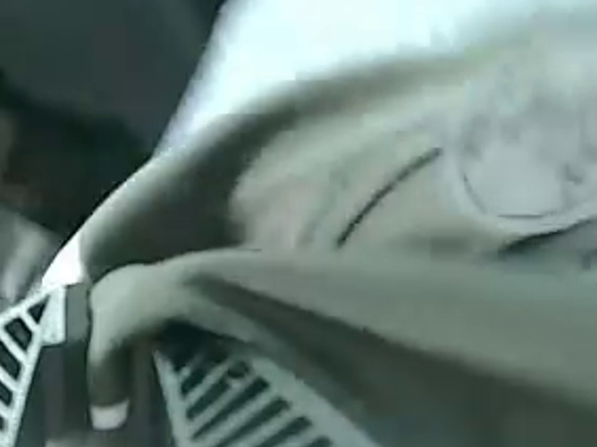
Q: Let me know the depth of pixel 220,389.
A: 4.2 inches
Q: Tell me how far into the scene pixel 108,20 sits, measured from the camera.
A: 24.8 inches
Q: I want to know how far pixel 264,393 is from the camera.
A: 4.2 inches
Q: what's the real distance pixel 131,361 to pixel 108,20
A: 21.4 inches
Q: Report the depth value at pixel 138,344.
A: 4.7 inches
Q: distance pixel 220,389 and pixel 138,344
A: 0.6 inches
